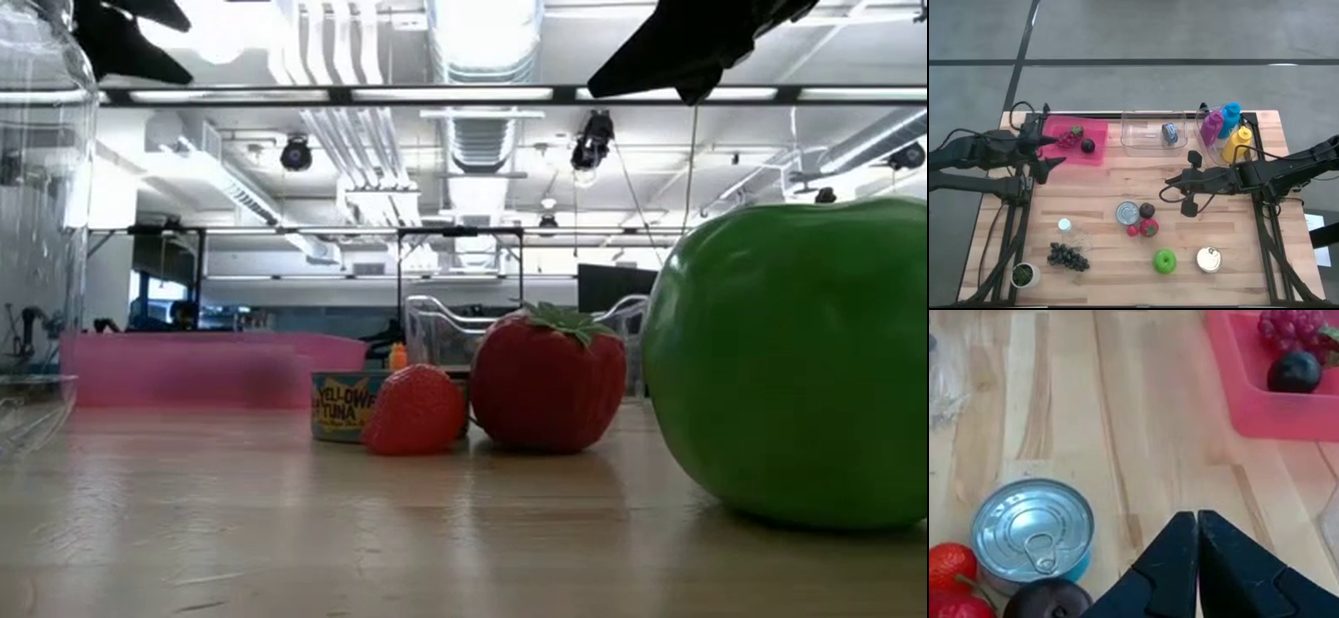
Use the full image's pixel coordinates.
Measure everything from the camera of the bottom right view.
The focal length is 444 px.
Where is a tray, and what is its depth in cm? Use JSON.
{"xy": [1315, 403], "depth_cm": 41.5}
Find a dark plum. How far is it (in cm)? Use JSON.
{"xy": [1294, 370], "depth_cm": 46.0}
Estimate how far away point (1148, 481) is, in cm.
39.6
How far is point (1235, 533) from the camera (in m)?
0.09
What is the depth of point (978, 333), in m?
0.50
